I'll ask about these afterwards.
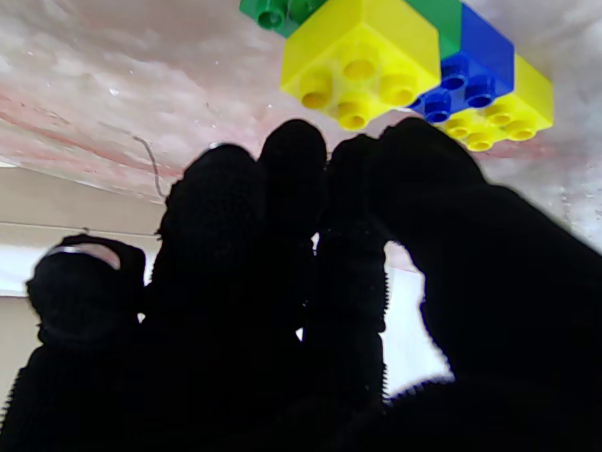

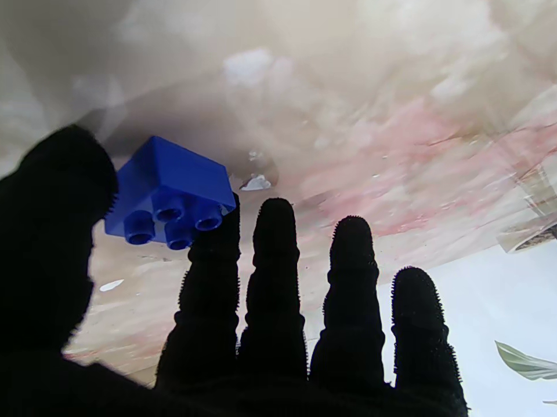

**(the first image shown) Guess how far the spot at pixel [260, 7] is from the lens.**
10.8 cm

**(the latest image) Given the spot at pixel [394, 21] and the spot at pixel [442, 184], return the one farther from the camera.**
the spot at pixel [442, 184]

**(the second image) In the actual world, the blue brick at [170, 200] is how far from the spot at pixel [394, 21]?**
8.9 cm

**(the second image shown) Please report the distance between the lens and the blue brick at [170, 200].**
10.3 cm

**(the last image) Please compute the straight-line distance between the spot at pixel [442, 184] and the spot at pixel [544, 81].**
9.2 cm

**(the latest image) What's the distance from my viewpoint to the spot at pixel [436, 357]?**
12.0 cm

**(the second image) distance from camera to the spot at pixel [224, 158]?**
12.9 cm

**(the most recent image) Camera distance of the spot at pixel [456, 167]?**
22.2 cm

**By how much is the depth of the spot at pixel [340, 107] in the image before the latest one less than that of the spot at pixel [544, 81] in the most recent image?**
4.2 cm

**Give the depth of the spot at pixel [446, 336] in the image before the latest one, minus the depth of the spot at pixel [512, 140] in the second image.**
-14.8 cm

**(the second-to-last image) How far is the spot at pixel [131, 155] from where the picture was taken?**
30.6 cm

